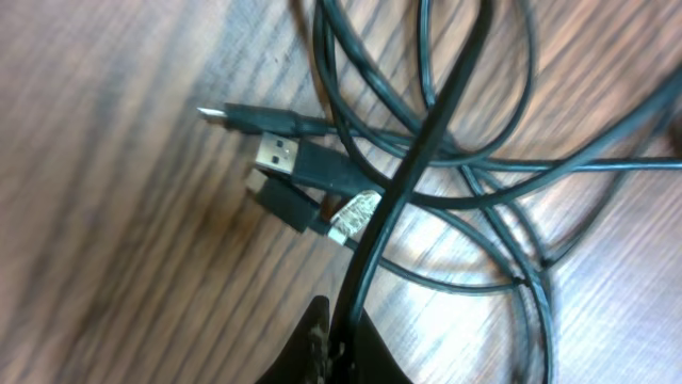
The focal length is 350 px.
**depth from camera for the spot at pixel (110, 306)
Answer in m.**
0.125

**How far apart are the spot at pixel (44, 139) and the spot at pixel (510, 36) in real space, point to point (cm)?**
16.9

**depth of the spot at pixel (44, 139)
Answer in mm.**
113

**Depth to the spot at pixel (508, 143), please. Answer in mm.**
139

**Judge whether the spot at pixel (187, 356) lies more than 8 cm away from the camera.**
yes

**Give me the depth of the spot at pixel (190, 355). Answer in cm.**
13.3

